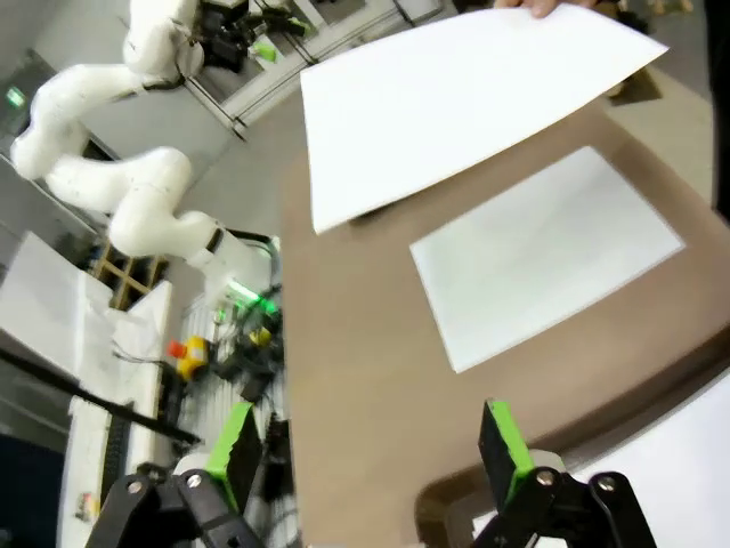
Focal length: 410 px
- Checking: how far is the surface at (x=358, y=41) from my camera right now?
- Maybe 3.773 m.
- Identify whichever of the surface at (x=86, y=89) and the surface at (x=687, y=216) lies farther from the camera.
- The surface at (x=86, y=89), it's more distant.
- does the surface at (x=339, y=275) exceed 1 m in distance from the camera
True or false?
- False.
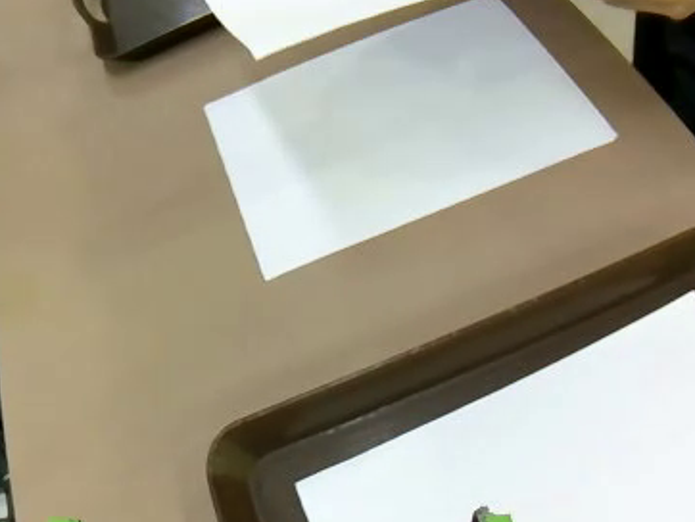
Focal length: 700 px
- Checking: how far is the surface at (x=578, y=112) from my camera right now?
- Maybe 0.554 m.
- Identify whichever of the surface at (x=66, y=131) and the surface at (x=528, y=133) lies farther from the camera.
- The surface at (x=66, y=131), it's more distant.
- does the surface at (x=22, y=204) exceed 1 m in distance from the camera
True or false?
- False.
